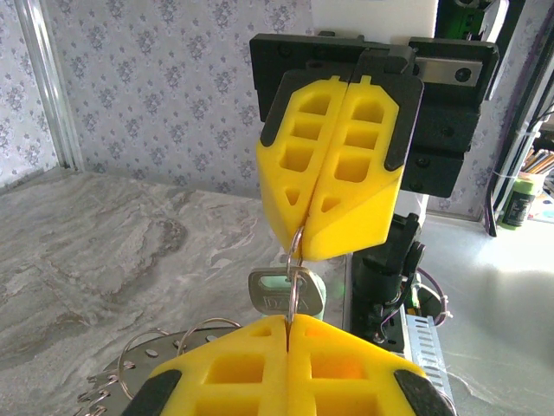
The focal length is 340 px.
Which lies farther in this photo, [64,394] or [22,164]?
[22,164]

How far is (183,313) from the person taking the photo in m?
0.47

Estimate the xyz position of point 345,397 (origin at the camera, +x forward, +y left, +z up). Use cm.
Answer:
(5.8, -1.1, -3.2)

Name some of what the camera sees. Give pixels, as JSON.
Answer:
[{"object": "pale key", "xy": [275, 297]}]

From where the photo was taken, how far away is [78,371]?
380mm

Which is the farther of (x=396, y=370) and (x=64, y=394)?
(x=64, y=394)

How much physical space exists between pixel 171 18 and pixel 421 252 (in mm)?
655

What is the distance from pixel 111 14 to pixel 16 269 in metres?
0.54

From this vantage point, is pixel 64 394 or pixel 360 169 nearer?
pixel 360 169

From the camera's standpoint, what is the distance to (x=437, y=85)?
14.2cm

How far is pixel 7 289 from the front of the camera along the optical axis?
0.48 meters

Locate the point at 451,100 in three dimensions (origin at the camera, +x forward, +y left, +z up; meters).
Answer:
(0.144, -0.073, 0.046)

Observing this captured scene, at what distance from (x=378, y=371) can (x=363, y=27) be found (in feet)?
0.46

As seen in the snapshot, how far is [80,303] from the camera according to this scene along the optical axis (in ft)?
1.52

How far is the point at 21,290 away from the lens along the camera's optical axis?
476 millimetres

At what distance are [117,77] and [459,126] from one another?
817 millimetres

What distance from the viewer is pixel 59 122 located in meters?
0.83

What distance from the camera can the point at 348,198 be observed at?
0.10 metres
